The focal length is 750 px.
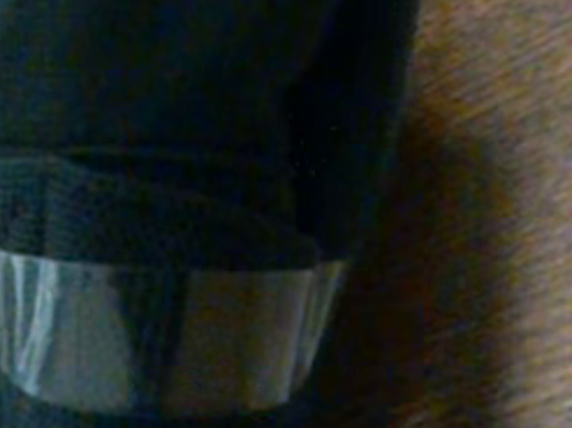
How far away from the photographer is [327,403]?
12.3cm

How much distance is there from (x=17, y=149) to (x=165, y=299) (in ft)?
0.080

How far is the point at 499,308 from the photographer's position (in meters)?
0.114

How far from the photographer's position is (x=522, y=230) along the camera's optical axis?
0.372 ft

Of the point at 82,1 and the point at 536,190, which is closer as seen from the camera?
the point at 82,1

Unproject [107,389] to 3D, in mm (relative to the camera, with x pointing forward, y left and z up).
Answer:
(73, 18, -18)

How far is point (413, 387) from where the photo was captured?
11.8 centimetres

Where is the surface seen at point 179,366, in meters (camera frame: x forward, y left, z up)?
(0.075, 0.011, -0.015)

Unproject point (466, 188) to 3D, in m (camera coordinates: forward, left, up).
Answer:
(0.116, -0.025, 0.004)

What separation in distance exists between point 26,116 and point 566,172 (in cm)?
7.3

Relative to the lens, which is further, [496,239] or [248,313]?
[496,239]

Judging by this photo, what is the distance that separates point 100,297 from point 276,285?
0.018m

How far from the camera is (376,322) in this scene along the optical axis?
12.0cm

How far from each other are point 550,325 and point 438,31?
0.146ft

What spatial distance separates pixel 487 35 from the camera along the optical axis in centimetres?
11.5

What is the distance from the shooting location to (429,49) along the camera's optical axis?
0.118 m

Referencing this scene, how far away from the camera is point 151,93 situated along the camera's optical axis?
8.1 centimetres

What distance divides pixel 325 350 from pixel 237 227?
5.1 cm

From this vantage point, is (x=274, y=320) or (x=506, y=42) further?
(x=506, y=42)

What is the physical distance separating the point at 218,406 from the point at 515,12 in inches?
2.84

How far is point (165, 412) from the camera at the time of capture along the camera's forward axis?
0.243 ft
